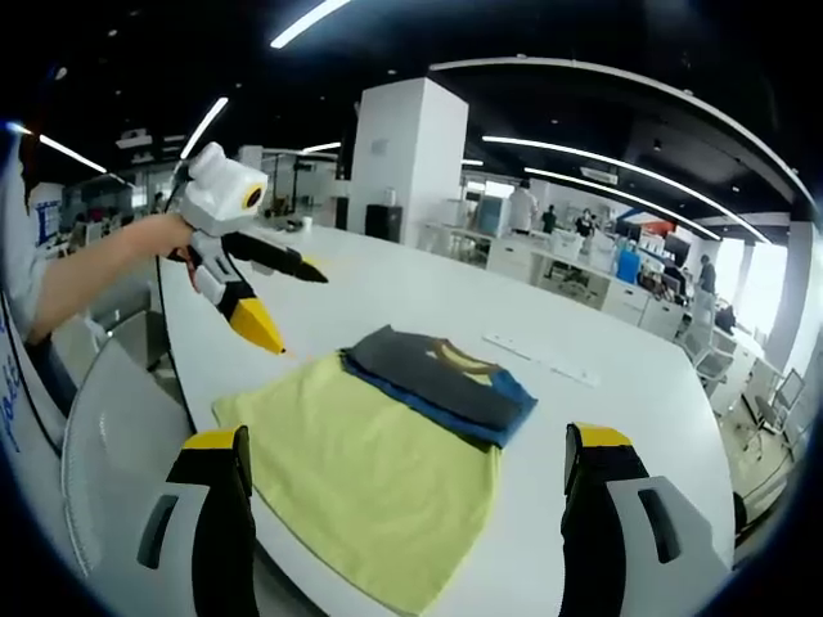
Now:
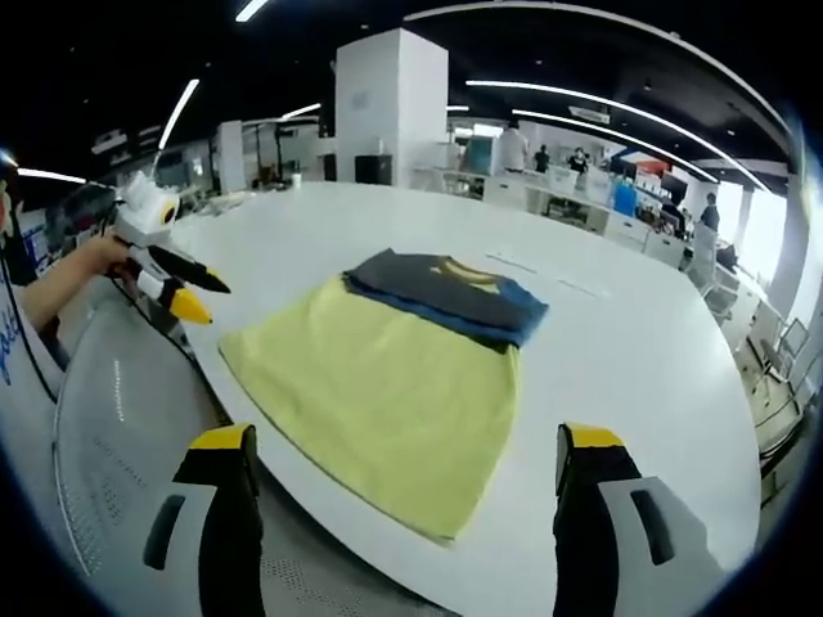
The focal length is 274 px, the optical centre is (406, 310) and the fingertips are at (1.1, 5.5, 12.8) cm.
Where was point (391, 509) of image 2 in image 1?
[366, 587]
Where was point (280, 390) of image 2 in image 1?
[272, 465]
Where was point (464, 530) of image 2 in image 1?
[428, 609]
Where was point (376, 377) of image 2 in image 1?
[362, 467]
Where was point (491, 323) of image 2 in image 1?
[478, 420]
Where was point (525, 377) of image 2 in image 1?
[503, 478]
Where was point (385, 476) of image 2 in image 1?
[364, 559]
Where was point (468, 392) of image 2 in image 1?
[448, 490]
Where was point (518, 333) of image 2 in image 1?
[503, 433]
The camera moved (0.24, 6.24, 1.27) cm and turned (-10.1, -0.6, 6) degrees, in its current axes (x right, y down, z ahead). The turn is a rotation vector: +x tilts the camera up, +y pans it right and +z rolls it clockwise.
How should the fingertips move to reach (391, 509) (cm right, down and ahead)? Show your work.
Match in image 1: (366, 587)
Lens distortion: too large to triangulate
Estimated depth ≈ 17.4 cm
Right of the camera ≈ -1.2 cm
Down from the camera ≈ 15.8 cm
Offset = (right, down, depth) - fingertips = (-1.2, 15.8, 17.4) - (1.1, 5.5, 12.8) = (-2.3, 10.3, 4.6) cm
Between the fingers? no
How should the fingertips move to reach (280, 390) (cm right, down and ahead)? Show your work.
Match in image 1: (272, 465)
Lens distortion: too large to triangulate
Estimated depth ≈ 27.0 cm
Right of the camera ≈ -13.9 cm
Down from the camera ≈ 8.8 cm
Offset = (right, down, depth) - fingertips = (-13.9, 8.8, 27.0) - (1.1, 5.5, 12.8) = (-15.0, 3.3, 14.2) cm
Between the fingers? no
